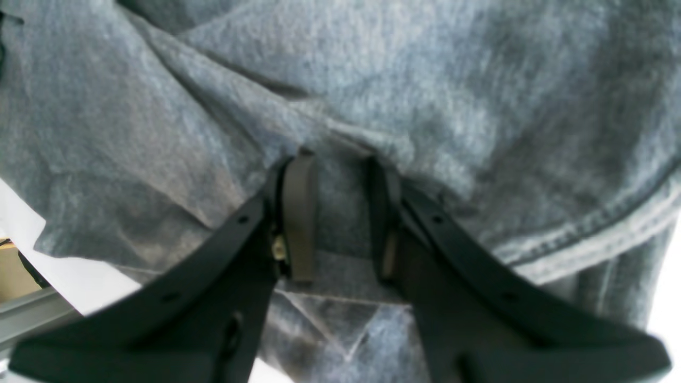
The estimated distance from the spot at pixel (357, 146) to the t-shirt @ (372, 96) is 0.018 metres.
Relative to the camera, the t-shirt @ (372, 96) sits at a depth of 0.103 metres.
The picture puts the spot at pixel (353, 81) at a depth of 0.102 metres.
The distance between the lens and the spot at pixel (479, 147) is 0.099 metres.
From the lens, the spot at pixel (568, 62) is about 0.084 metres away.
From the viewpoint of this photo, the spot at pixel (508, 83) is 0.091 metres away.
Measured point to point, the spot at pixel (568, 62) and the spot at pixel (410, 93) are 0.045 metres apart.
